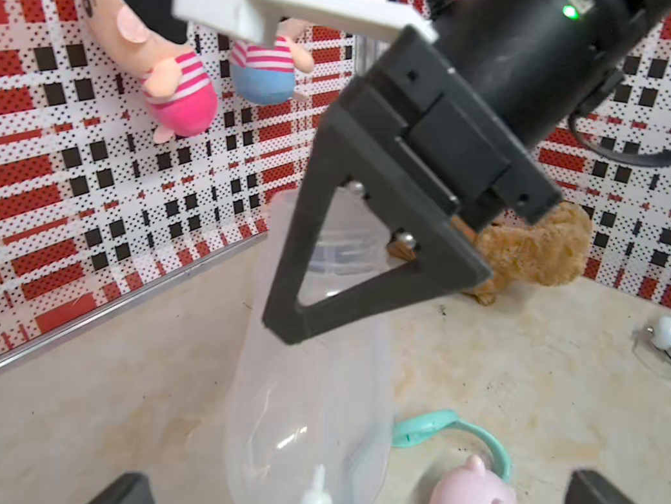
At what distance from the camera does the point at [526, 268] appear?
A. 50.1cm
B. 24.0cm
A.
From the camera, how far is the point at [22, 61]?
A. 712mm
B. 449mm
B.
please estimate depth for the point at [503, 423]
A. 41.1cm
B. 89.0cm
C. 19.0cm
A.
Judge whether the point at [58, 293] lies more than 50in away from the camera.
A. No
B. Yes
A.
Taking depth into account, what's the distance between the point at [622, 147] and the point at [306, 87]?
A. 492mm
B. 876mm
A.
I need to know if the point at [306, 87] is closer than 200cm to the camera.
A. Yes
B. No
A.
